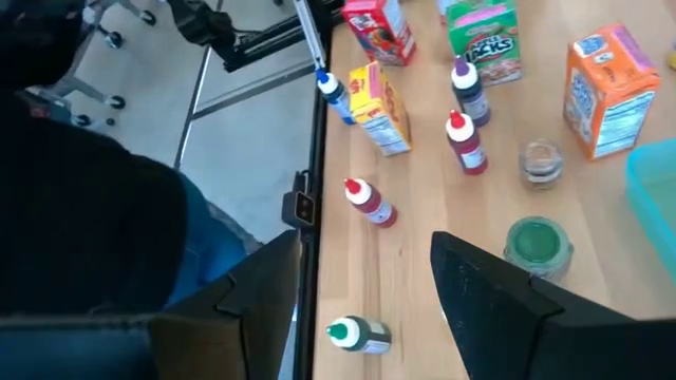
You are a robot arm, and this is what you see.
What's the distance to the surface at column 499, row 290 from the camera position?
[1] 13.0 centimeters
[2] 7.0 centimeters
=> 2
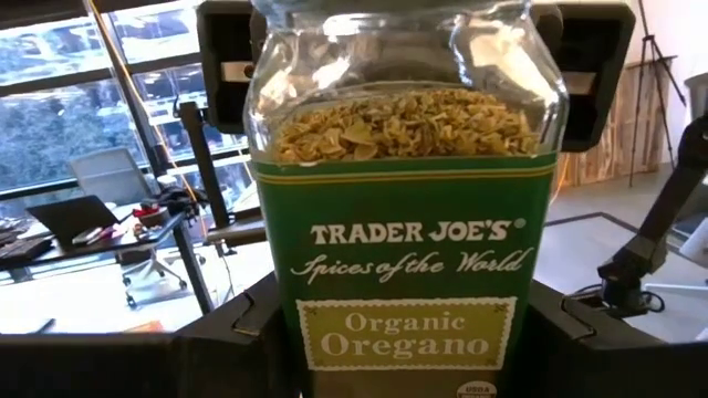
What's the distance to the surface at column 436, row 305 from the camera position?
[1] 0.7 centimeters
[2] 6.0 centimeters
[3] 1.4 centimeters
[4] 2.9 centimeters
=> 2
